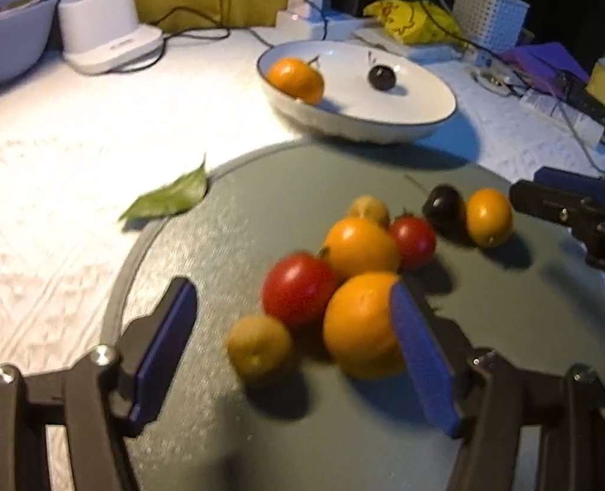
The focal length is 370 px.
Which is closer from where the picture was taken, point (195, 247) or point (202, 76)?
point (195, 247)

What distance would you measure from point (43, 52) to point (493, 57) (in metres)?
0.635

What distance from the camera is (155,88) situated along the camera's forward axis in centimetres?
28.2

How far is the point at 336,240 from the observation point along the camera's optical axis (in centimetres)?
16.4

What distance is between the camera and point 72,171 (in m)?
0.199

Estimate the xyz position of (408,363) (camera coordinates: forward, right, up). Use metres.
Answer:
(0.101, 0.031, -0.036)

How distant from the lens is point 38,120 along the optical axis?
226 mm

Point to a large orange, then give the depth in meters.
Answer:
(364,324), 0.127 meters

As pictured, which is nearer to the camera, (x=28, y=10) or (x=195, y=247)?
(x=195, y=247)

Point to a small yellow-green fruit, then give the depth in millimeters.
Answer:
[260, 347], 128 millimeters

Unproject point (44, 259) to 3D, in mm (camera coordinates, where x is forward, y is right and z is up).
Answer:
(156, -135, -12)

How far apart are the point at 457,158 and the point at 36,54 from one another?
425mm

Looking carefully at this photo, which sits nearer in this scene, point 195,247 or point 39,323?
point 39,323

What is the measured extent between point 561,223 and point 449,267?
6.9 centimetres

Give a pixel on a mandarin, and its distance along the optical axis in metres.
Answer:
(295, 79), 0.246 metres

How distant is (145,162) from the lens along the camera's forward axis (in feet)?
0.713

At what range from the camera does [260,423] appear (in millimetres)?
131

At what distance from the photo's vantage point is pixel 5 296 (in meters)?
0.137

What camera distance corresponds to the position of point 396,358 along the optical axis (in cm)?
12.8

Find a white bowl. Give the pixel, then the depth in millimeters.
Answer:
(411, 107), 311 millimeters

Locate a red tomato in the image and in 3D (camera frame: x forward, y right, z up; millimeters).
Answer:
(297, 296), at (145, -2, -21)

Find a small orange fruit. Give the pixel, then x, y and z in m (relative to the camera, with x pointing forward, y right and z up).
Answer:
[488,217], at (0.192, 0.109, 0.013)

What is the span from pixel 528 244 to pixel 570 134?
0.849 ft
